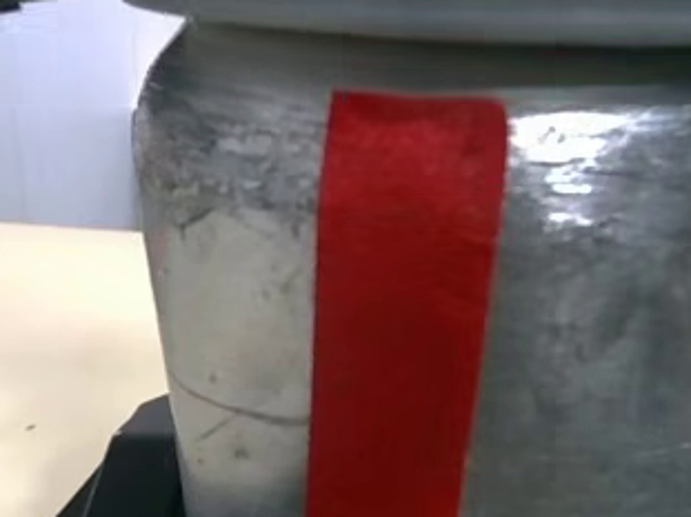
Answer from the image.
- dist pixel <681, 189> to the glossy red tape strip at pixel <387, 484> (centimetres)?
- 2.7 cm.
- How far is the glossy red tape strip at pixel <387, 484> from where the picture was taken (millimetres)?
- 56 mm.
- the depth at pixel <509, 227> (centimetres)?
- 5.4 cm.
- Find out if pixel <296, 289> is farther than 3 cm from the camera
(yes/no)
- Yes.
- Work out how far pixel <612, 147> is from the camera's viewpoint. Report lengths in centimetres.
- 5.5 cm.
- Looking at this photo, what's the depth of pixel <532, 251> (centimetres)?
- 5.4 cm.
